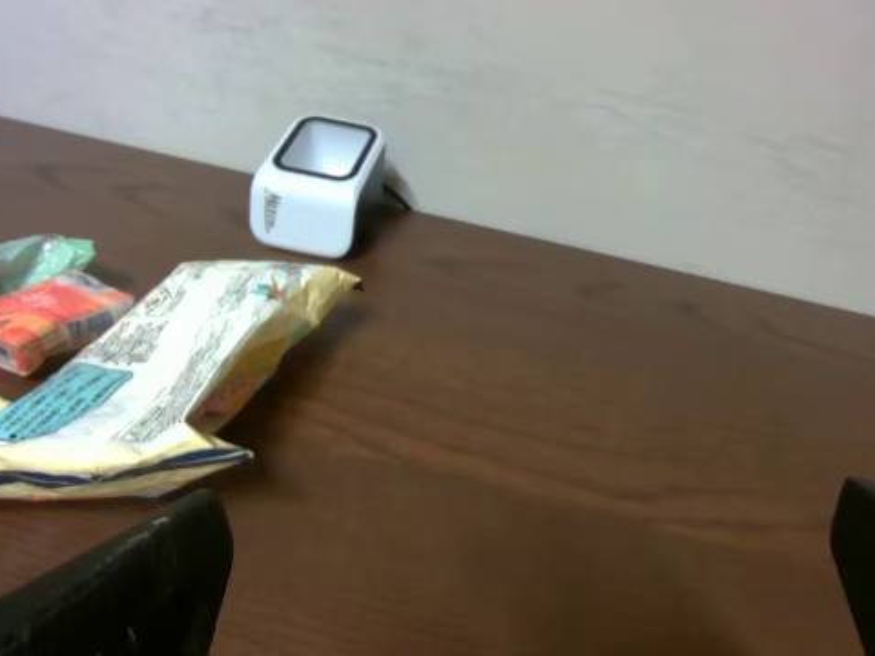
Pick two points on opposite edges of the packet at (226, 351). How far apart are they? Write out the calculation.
Physical span ≈ 19.1 cm
Endpoints: (44, 498), (331, 268)
Span in the image = √((331 - 44)² + (498 - 268)²) = 368 px
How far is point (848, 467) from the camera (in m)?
0.387
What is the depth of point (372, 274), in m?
0.494
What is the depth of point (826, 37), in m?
0.498
